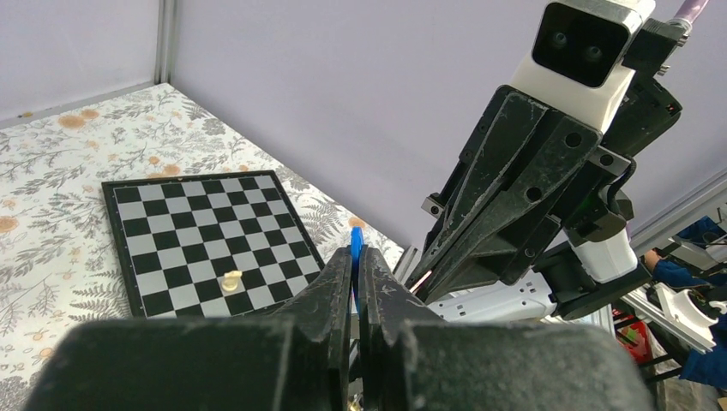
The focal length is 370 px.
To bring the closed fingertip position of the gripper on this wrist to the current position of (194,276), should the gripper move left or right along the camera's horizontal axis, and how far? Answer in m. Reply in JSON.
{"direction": "left", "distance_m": 0.266}

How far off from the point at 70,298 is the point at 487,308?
57.6cm

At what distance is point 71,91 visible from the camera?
732 mm

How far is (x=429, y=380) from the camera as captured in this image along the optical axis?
3.2 centimetres

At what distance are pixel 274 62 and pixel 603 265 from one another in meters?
0.694

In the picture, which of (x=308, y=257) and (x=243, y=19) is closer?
(x=308, y=257)

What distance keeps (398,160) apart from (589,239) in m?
0.492

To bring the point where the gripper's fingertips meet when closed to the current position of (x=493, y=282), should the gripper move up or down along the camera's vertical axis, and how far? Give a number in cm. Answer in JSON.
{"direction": "down", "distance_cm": 2.5}

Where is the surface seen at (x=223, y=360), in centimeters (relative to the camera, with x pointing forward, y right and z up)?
(3.1, -1.2, -1.3)

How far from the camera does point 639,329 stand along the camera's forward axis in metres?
2.073

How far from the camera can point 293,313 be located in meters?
0.079

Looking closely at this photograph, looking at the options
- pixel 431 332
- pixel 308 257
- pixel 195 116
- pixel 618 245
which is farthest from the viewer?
pixel 195 116

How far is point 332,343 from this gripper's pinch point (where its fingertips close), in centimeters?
8.9

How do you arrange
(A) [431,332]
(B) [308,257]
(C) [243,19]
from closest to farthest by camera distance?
(A) [431,332]
(B) [308,257]
(C) [243,19]

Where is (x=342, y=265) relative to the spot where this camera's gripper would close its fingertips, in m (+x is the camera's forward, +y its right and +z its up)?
(-0.033, -0.005, 0.001)

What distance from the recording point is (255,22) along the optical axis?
2.448 feet

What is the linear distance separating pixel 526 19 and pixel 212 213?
61.6 centimetres

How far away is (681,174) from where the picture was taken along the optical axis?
57.4cm

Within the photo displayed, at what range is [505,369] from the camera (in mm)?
31

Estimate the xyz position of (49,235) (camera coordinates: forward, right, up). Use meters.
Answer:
(0.543, -0.471, -0.039)

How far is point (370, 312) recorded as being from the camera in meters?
0.082

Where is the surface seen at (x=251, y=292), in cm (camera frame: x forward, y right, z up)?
(59.7, -18.4, -13.5)

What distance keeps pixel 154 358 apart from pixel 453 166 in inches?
28.89

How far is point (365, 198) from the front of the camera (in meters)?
0.855

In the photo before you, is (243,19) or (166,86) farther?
(166,86)

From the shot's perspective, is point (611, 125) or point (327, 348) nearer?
point (327, 348)

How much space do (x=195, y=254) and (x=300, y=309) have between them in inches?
22.93
